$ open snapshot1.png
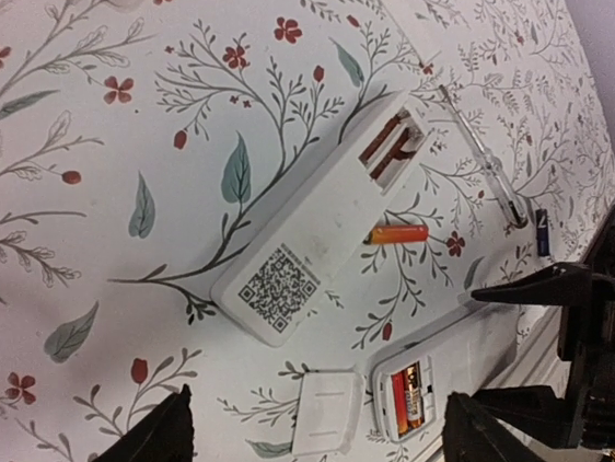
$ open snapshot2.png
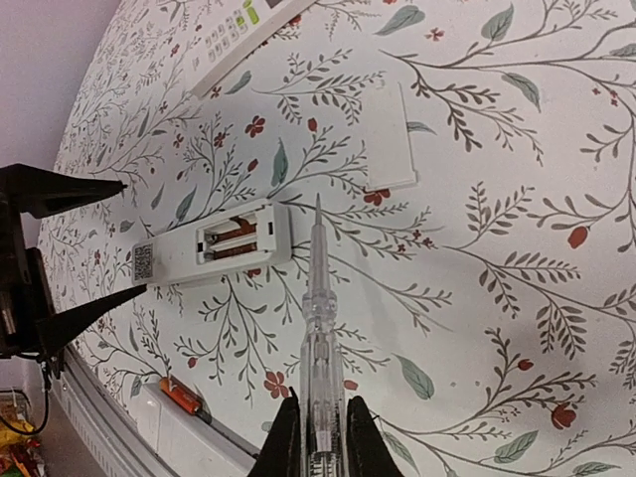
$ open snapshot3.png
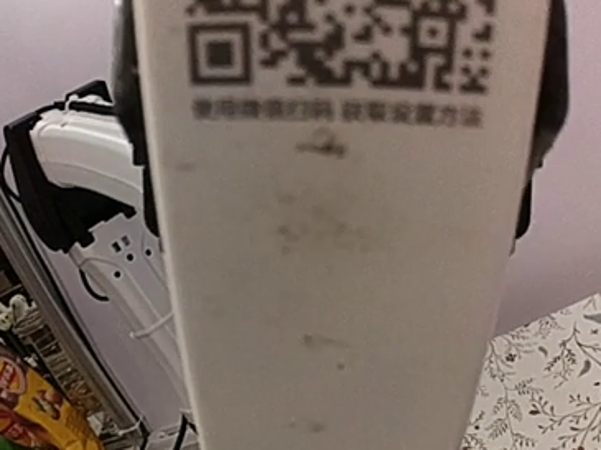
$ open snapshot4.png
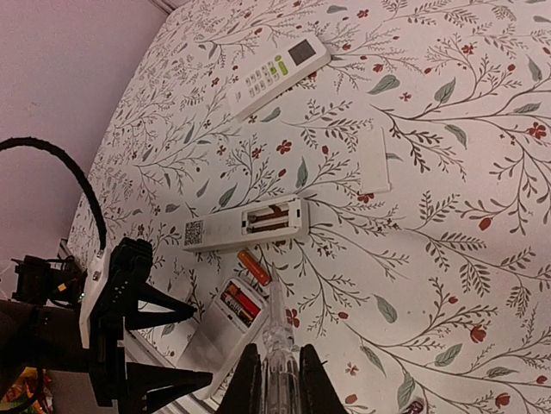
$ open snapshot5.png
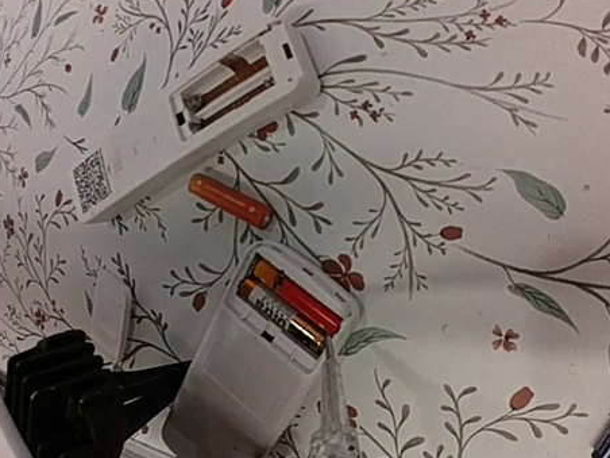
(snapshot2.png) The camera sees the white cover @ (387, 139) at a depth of 171 mm.
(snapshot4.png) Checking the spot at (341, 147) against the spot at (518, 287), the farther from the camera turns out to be the spot at (341, 147).
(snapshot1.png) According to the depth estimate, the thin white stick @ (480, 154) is 248 mm from the camera.
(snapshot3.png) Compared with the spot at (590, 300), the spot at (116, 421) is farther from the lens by 151 mm.
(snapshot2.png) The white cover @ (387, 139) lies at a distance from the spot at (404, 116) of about 15 mm.
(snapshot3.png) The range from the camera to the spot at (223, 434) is 71 mm.
